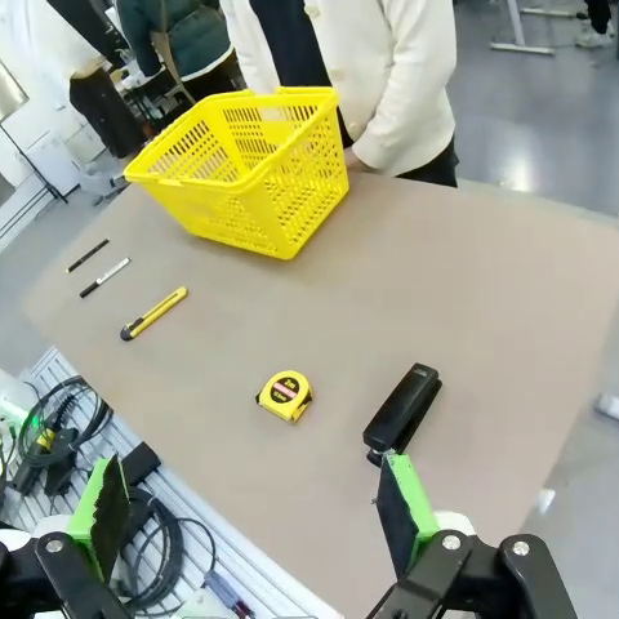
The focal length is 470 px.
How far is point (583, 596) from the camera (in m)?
0.790
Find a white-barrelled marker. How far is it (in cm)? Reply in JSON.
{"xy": [105, 277], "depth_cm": 98.4}
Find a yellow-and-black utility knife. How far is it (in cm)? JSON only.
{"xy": [154, 315], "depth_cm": 81.3}
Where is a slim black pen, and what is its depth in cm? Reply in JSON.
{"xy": [89, 254], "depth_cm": 109.6}
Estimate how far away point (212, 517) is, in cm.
69.0
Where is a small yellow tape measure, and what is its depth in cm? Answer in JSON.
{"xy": [285, 395], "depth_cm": 56.6}
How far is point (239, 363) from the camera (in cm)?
66.6
